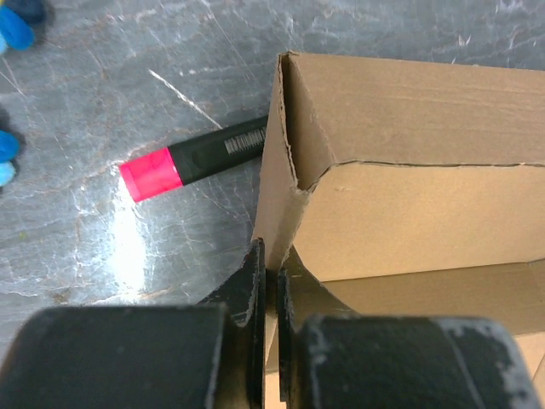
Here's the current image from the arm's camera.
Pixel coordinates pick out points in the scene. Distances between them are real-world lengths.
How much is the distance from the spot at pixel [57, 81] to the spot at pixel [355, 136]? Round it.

20 cm

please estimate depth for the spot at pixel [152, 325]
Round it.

3 cm

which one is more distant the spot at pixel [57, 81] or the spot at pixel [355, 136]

the spot at pixel [57, 81]

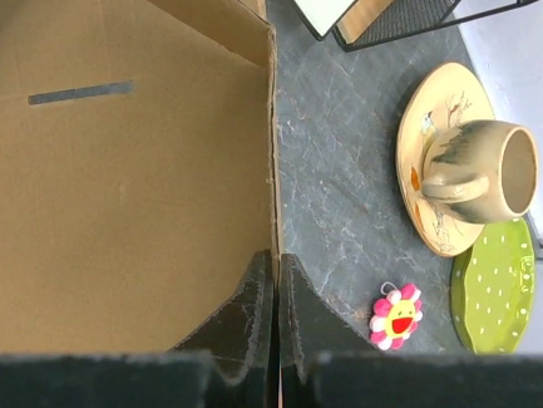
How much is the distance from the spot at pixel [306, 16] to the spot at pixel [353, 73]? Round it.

10 cm

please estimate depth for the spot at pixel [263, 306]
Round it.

10 cm

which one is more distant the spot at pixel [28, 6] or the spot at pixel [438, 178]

the spot at pixel [438, 178]

